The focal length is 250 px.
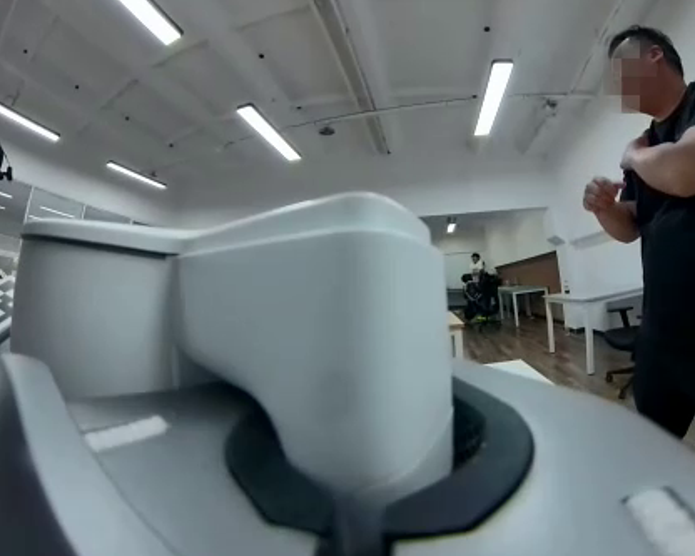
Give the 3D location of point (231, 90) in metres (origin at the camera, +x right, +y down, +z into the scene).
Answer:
(-1.623, -2.327, 2.646)

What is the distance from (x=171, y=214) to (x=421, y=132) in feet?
18.320

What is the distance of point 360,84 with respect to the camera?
2.323 metres

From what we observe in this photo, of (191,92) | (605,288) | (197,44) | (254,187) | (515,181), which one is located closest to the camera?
(197,44)

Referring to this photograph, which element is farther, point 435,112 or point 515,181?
point 515,181

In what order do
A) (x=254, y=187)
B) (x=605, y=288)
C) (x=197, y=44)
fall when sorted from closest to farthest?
(x=197, y=44), (x=605, y=288), (x=254, y=187)

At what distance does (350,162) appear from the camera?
4010 millimetres

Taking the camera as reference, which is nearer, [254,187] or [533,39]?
[533,39]

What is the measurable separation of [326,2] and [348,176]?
2729 mm

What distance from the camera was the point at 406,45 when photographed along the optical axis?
1.773 metres

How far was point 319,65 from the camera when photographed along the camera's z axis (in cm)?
221.7

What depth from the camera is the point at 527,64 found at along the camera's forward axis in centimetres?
159.6

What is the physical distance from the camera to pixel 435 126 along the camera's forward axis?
2995 mm

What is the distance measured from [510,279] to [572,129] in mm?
3784

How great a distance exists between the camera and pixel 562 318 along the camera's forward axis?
11.799ft

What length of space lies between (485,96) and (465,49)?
61.3 cm

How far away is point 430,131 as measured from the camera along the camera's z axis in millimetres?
3123

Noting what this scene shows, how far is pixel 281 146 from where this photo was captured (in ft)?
8.983

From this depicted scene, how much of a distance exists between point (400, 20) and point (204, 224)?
4.964 m

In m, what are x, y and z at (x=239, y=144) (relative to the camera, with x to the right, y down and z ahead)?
(-1.928, -2.195, 3.855)

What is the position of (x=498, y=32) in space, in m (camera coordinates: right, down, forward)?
(1.329, -2.219, 1.355)

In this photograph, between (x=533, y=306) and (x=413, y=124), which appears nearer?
(x=413, y=124)

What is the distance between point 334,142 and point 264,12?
2.290 meters
